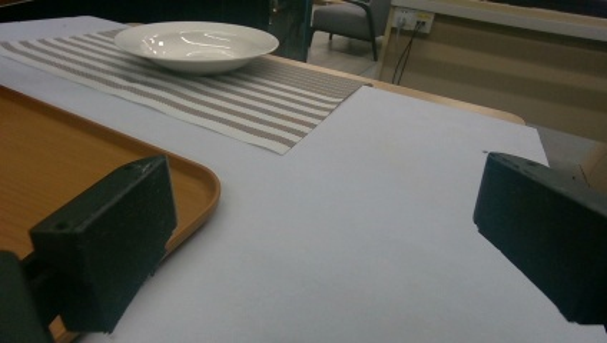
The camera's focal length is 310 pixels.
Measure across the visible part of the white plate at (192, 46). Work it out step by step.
True size ≈ 18.5 cm
Edge pixels: (119, 47), (275, 47)
Size in the image = 275 - 119 = 156 px
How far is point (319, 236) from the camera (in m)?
0.19
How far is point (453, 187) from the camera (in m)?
0.25
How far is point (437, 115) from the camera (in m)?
0.37
